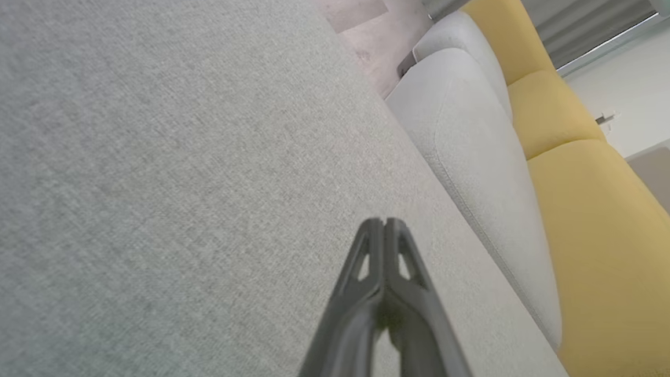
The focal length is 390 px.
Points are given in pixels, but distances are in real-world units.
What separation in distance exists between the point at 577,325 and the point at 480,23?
2.245m

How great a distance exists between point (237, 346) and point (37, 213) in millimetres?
79

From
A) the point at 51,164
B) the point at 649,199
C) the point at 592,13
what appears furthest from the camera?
the point at 592,13

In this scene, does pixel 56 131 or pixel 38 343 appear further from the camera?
pixel 56 131

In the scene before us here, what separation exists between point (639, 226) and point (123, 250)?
1.170m

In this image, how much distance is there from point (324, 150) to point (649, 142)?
77.89 inches

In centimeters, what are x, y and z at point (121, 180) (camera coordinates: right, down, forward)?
(-7.6, -0.3, 14.7)

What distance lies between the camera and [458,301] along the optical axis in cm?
29.5

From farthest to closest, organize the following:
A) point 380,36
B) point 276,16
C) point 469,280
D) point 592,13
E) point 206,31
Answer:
point 592,13 > point 380,36 > point 469,280 > point 276,16 > point 206,31

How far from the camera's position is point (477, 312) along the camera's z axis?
0.314m

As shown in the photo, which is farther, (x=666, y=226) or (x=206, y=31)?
(x=666, y=226)

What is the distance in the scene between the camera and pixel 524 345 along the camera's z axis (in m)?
0.369

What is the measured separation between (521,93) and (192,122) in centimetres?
243.3

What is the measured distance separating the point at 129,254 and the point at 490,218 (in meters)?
0.612

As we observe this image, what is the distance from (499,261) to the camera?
2.129 feet

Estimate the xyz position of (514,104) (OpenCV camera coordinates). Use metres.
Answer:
(1.056, -0.500, 2.156)

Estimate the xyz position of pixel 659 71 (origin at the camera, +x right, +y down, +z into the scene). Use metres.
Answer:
(1.904, -0.700, 2.022)

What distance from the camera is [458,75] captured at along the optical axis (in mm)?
1053

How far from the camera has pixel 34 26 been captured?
0.149 m

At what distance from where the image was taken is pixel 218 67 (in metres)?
0.212

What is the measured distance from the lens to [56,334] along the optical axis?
0.376 feet

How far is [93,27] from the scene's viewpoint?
0.549 ft

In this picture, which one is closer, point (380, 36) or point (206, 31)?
point (206, 31)
